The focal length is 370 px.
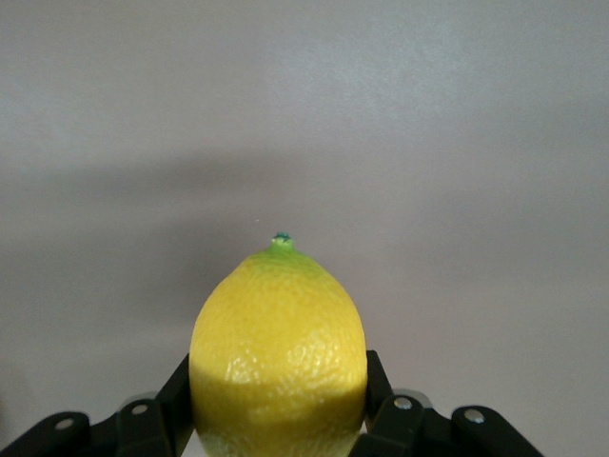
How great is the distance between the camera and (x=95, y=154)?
0.29m

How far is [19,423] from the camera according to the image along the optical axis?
0.36 meters

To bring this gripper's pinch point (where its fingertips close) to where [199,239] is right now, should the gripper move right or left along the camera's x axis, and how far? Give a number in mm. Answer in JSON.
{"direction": "left", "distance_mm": 80}

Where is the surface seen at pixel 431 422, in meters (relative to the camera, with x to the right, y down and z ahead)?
(0.037, 0.057, 0.108)

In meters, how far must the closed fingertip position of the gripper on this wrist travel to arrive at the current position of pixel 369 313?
0.18

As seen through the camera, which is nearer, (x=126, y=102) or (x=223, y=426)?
(x=223, y=426)

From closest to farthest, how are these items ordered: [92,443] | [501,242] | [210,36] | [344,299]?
[92,443] → [344,299] → [210,36] → [501,242]

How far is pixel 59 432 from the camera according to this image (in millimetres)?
98

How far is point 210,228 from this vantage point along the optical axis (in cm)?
30.6

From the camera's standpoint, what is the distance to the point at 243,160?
0.29 m

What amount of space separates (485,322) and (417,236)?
0.353 feet

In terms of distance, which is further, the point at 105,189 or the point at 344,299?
the point at 105,189

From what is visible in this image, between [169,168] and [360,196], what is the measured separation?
153 mm

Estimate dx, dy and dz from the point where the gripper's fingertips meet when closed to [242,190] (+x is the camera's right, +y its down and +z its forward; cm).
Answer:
(-4.1, -9.1, 13.3)

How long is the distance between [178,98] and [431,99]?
0.631ft

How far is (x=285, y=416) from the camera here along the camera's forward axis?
11.7 centimetres

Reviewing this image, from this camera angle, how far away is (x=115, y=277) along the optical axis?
1.053ft

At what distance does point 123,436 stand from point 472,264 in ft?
0.97

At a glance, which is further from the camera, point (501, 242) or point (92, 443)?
point (501, 242)

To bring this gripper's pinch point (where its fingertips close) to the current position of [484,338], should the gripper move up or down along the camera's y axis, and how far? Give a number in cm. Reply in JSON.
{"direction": "down", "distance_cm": 4.0}

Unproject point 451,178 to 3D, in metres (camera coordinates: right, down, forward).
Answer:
(0.117, -0.042, 0.298)

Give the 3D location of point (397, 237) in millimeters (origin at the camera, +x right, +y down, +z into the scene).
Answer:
(76, 6, 310)

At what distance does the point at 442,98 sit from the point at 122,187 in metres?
0.26

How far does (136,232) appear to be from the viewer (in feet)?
1.01

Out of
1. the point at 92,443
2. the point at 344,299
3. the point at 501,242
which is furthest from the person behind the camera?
the point at 501,242

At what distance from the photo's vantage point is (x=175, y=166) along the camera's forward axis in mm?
290

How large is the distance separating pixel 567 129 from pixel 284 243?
267mm
